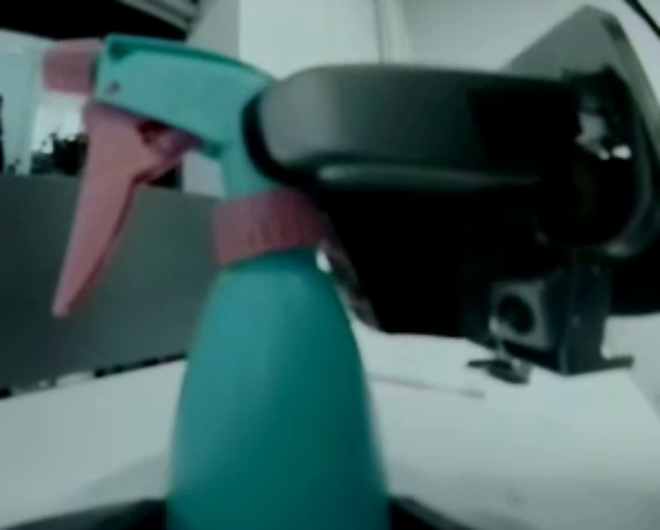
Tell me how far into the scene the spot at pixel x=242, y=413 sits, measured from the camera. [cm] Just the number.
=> 6.4
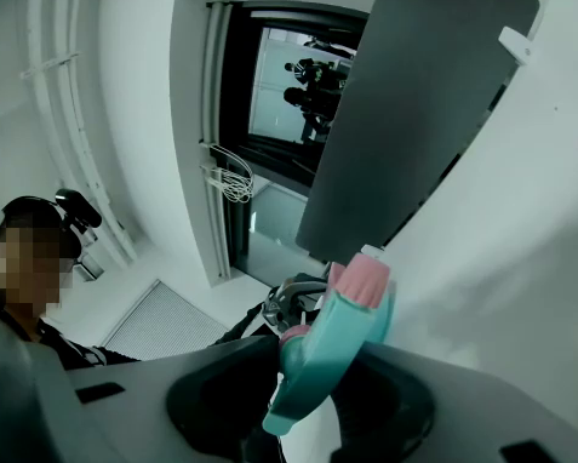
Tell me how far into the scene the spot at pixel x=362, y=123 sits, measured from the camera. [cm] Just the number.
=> 29.6
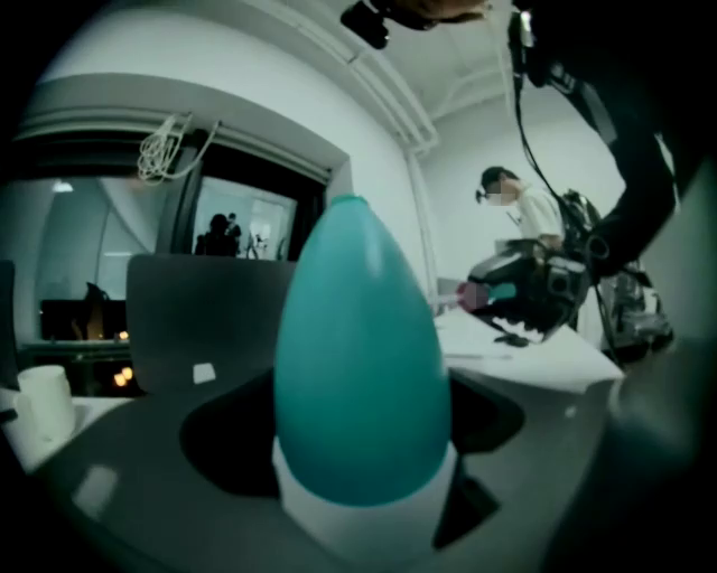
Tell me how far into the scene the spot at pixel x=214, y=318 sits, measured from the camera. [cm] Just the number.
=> 24.0
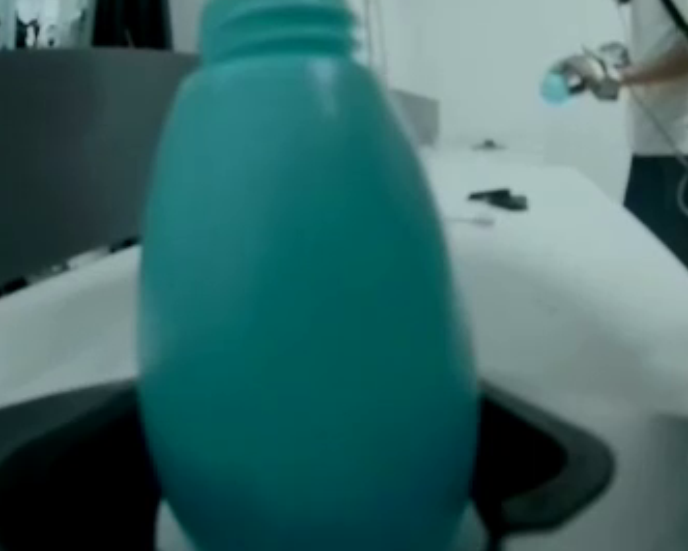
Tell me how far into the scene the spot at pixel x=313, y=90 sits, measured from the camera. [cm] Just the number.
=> 5.1
